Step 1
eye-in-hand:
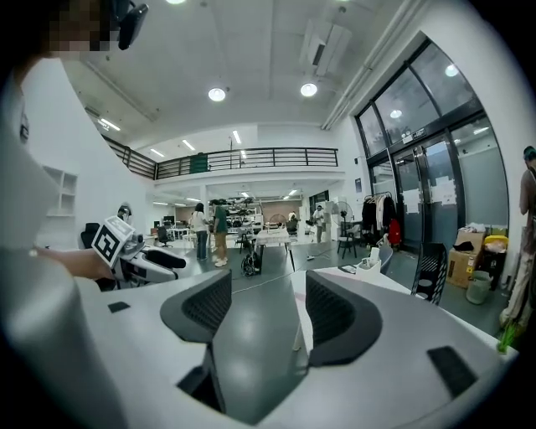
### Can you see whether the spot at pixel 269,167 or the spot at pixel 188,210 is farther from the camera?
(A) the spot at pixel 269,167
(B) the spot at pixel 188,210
(B)

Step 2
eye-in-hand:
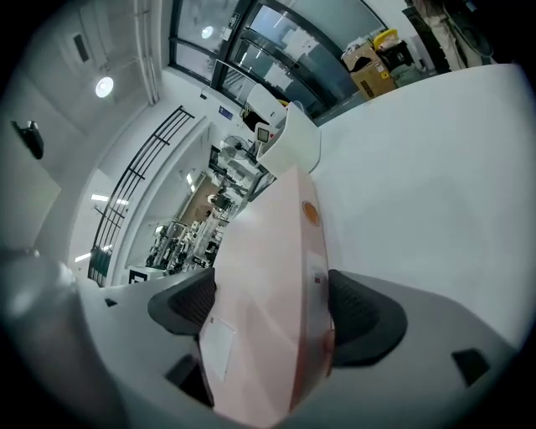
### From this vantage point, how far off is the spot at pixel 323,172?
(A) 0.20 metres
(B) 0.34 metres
(A)

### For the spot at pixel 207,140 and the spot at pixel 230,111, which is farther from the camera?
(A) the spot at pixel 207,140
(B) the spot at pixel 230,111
(A)

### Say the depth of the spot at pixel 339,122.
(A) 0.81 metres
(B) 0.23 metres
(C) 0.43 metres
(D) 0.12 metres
(B)

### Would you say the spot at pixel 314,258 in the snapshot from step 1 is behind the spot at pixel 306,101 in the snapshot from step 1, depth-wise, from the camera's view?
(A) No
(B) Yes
(A)

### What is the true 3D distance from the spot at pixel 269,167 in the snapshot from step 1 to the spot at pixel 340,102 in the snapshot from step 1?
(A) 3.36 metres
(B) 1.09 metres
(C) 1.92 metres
(A)

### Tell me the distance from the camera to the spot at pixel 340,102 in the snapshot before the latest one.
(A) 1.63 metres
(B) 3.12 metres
(B)

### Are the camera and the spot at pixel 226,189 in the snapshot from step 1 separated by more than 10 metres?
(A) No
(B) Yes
(A)

